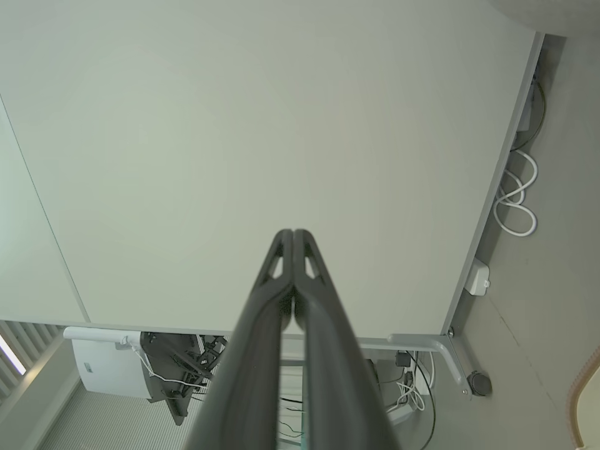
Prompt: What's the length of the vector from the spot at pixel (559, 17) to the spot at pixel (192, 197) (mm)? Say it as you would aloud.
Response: Seven hundred twenty-one millimetres

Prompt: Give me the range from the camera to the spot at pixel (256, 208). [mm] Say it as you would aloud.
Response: Seven hundred seventy-three millimetres

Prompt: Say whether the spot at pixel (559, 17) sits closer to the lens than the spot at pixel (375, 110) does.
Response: Yes

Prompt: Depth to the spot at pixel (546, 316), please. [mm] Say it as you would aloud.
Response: Six hundred forty-one millimetres

